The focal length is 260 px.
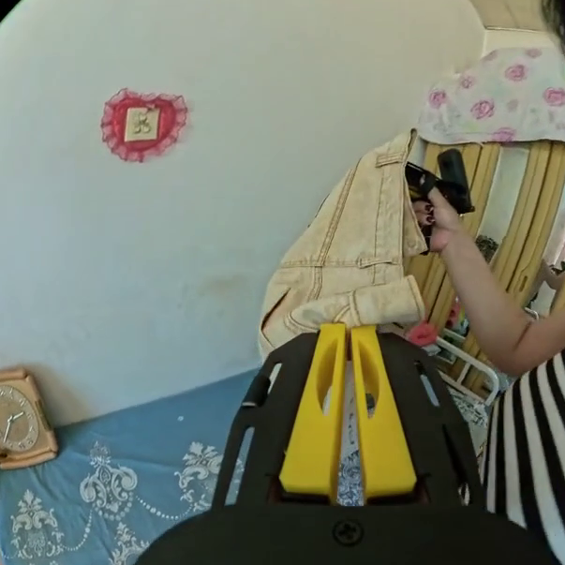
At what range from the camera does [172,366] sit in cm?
99.4

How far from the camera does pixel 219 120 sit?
0.790 metres

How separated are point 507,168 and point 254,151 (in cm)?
109.5

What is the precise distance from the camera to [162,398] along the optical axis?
100.2 centimetres

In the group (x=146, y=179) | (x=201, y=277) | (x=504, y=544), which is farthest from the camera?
(x=201, y=277)

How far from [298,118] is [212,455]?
1.228 meters

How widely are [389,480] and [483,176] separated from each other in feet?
4.502

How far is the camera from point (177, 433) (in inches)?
33.53

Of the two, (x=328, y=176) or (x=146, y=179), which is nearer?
(x=146, y=179)

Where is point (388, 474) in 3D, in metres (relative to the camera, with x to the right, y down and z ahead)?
(0.025, 0.049, 0.052)

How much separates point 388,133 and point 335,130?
316mm

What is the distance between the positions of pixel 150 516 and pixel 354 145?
60.27 inches

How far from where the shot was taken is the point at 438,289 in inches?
46.92

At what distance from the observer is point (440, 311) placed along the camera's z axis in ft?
3.850

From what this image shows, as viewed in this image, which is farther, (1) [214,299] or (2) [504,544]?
(1) [214,299]

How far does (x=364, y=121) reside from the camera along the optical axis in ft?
3.366

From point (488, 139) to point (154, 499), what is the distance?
189.7 cm

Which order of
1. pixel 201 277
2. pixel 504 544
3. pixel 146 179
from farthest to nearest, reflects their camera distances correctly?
pixel 201 277 → pixel 146 179 → pixel 504 544

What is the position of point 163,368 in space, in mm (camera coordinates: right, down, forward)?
(-484, 313, 973)

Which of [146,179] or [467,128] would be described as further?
[467,128]

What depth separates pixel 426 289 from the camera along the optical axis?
1.245m

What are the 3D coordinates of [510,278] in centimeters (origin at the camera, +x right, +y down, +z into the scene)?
(99.4, -6.5, 88.3)

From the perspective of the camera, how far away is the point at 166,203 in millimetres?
803
